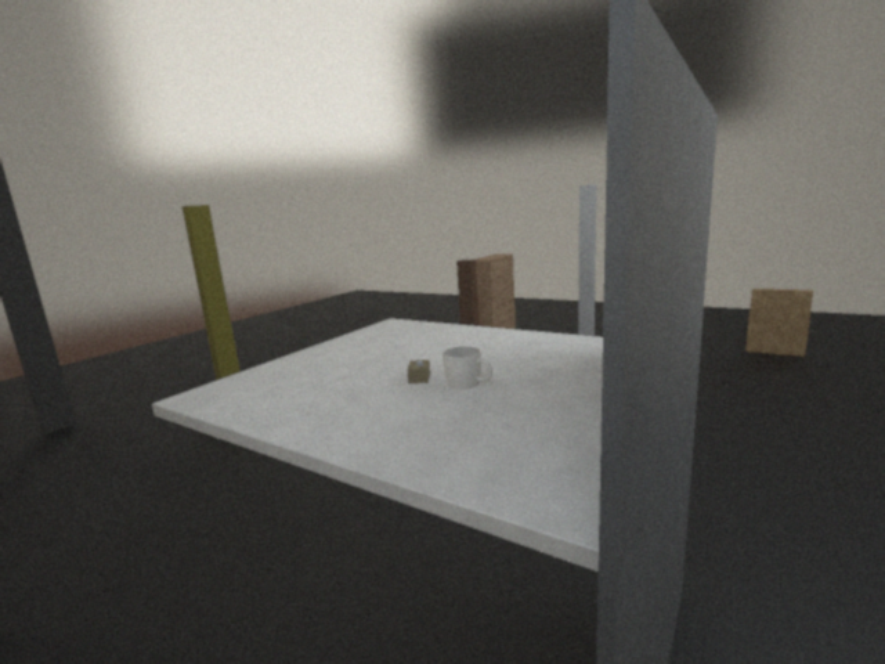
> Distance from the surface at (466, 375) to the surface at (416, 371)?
12.3 cm
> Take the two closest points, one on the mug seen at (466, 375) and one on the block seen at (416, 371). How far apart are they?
3.9 cm
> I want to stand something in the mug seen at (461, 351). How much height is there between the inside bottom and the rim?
6.9 cm
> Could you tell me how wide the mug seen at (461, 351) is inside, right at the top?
8.1 cm
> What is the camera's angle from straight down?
75 deg
